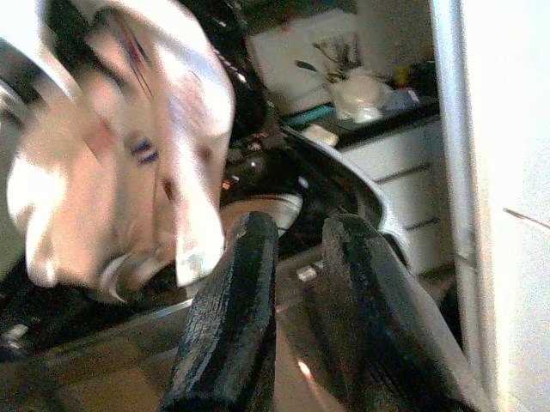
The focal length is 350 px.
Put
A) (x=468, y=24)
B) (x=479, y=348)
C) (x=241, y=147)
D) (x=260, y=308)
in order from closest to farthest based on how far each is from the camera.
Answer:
(x=260, y=308), (x=468, y=24), (x=479, y=348), (x=241, y=147)

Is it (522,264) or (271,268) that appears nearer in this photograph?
(271,268)

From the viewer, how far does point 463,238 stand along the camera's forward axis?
356mm

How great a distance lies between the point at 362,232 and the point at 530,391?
41.0 centimetres

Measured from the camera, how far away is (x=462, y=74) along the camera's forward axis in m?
0.296

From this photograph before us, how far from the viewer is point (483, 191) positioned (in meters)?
0.309

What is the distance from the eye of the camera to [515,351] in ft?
1.157

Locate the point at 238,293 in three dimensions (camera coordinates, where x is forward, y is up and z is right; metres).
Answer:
(0.063, -0.017, -0.006)

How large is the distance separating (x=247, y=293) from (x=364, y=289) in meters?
0.022

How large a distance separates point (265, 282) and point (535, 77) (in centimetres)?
26.4

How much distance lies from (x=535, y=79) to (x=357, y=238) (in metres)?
0.238

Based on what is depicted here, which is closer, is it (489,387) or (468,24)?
(468,24)

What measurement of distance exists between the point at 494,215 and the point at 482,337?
154mm

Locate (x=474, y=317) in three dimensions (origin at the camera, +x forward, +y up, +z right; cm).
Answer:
(37.8, -12.8, 22.4)

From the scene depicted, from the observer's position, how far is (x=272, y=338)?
6.1 centimetres

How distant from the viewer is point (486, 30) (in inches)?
10.04

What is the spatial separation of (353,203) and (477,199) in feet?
0.460

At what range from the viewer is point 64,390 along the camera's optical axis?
391mm

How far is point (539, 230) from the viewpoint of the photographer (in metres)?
0.270

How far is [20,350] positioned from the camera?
0.395m

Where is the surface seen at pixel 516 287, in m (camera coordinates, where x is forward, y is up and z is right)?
(0.318, -0.080, 0.229)

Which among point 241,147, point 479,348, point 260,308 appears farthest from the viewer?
point 241,147

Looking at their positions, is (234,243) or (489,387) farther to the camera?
(489,387)
